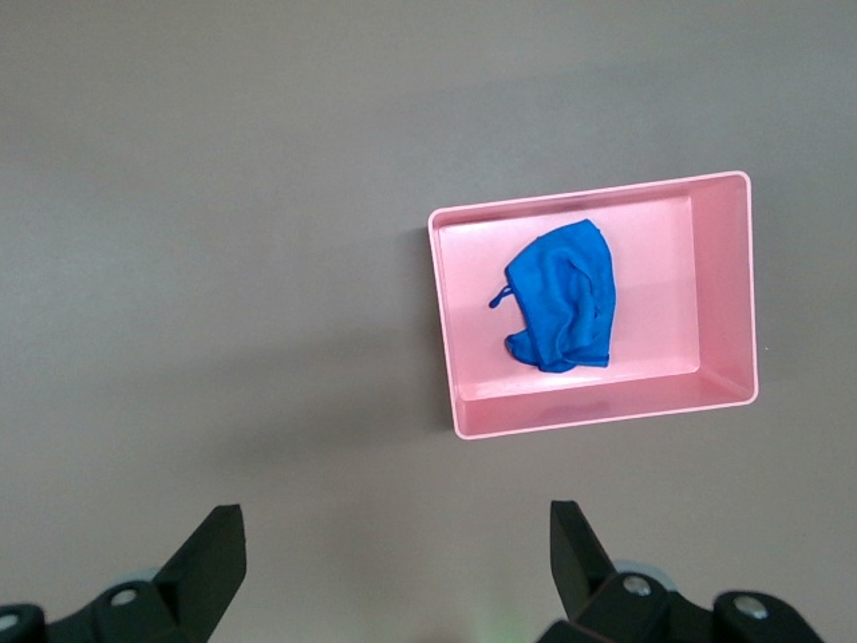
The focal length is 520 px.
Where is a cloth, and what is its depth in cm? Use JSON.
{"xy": [560, 275], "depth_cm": 59.0}
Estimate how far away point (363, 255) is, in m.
0.61
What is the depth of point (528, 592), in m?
0.68
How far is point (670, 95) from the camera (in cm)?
58.2
